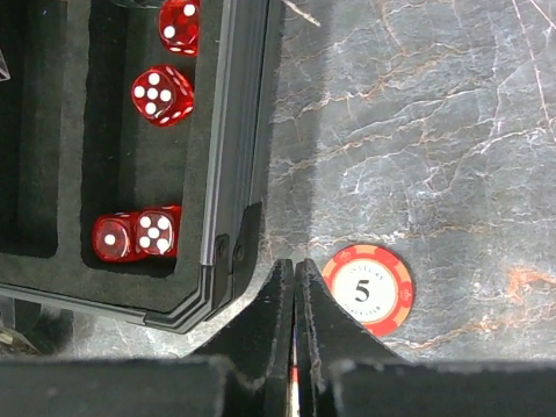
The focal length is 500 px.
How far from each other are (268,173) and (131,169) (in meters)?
0.058

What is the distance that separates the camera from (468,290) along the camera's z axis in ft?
0.655

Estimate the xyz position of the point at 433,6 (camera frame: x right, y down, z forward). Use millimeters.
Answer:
(62, -81, 197)

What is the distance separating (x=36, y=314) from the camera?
222 mm

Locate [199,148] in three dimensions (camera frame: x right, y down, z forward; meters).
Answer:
(-0.027, -0.021, 0.178)

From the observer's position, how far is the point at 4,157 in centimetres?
21.8

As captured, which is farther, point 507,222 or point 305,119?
point 305,119

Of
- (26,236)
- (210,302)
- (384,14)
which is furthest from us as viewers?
(26,236)

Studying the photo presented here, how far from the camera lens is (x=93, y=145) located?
196mm

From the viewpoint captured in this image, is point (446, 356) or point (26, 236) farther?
point (26, 236)

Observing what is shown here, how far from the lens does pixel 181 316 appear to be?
0.598 feet

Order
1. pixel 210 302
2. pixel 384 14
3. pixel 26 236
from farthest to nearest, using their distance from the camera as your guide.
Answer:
pixel 26 236
pixel 384 14
pixel 210 302

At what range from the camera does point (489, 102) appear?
193 millimetres

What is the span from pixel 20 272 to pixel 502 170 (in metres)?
0.195

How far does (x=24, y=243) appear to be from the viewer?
22.1 centimetres

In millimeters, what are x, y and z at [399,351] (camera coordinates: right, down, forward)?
(52, 61, 210)

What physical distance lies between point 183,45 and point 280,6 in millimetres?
48

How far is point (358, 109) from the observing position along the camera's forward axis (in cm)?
20.9

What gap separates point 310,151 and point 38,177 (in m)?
0.119

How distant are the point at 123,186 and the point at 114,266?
0.035 metres

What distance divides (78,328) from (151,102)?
0.454 ft

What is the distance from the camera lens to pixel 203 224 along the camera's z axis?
17.8 cm
